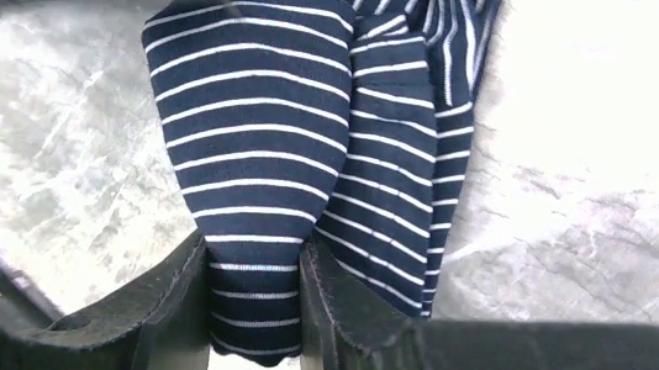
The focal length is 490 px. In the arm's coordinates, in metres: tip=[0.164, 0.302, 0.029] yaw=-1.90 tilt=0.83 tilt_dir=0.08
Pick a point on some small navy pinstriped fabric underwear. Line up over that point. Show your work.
Small navy pinstriped fabric underwear: at (315, 110)
Where the gripper would land: (281, 223)
Error right in the image ≈ 0.023 m
Error up in the image ≈ 0.038 m
Image right, in the arm's axes = (cos(yaw), sin(yaw)) = (cos(-1.90), sin(-1.90)) = (-0.323, -0.946)
Image up, in the arm's axes = (-sin(yaw), cos(yaw)) = (0.946, -0.323)
Move = error right · image right + error up · image up = 0.023 · (-0.323, -0.946) + 0.038 · (0.946, -0.323) = (0.029, -0.034) m
Target = tip + move = (0.164, 0.302) + (0.029, -0.034) = (0.193, 0.268) m
Distance to move = √(0.029² + (-0.034)²) = 0.045 m
Lined up to begin with (within 0.02 m)? 0.045 ≥ 0.02, so no
